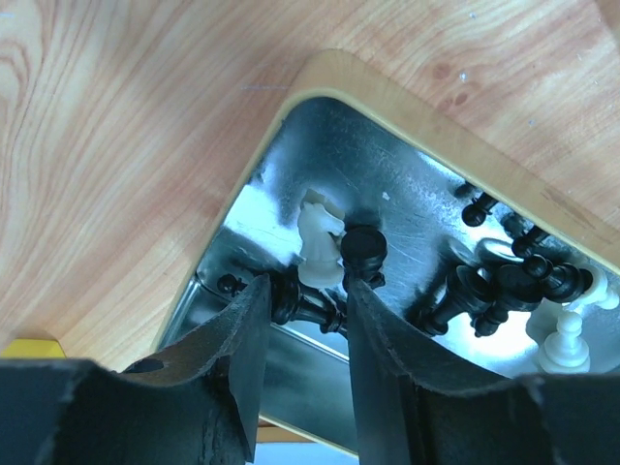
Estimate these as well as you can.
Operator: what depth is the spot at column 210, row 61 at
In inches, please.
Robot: approximately 5.4 inches
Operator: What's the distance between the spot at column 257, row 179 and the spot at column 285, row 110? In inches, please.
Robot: approximately 2.5 inches
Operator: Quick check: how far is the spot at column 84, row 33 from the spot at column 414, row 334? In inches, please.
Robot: approximately 5.4 inches
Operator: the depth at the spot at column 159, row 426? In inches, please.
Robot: approximately 1.8 inches
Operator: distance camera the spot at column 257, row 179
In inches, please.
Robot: approximately 6.2 inches
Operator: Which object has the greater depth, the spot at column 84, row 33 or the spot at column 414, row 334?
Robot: the spot at column 84, row 33
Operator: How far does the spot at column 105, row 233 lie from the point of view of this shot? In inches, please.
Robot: approximately 7.1 inches
